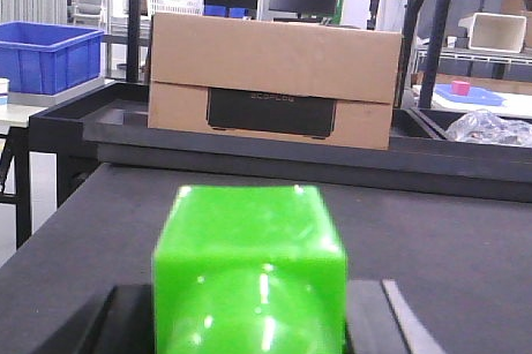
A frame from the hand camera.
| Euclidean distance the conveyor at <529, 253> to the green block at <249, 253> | 88 centimeters |
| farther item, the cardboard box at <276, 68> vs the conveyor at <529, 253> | the cardboard box |
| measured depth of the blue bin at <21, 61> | 154 centimeters |
